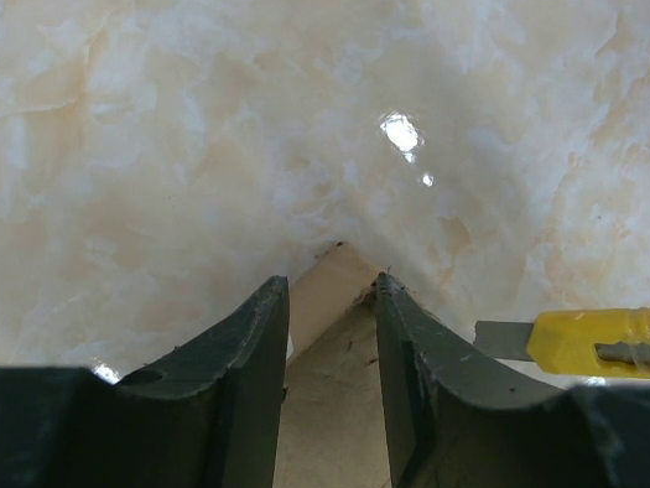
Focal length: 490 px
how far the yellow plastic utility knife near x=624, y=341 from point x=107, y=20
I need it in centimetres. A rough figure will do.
Approx. 25 centimetres
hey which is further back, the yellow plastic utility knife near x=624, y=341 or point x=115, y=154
Point x=115, y=154
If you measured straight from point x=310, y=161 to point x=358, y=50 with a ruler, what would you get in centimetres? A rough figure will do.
Approx. 6 centimetres
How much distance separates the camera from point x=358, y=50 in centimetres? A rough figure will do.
Approx. 24 centimetres
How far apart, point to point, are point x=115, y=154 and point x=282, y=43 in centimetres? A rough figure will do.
Approx. 10 centimetres
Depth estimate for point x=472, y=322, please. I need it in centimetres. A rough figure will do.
Approx. 26 centimetres
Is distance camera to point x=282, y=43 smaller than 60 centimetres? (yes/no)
Yes
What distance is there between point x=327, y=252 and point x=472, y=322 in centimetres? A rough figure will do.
Approx. 9 centimetres
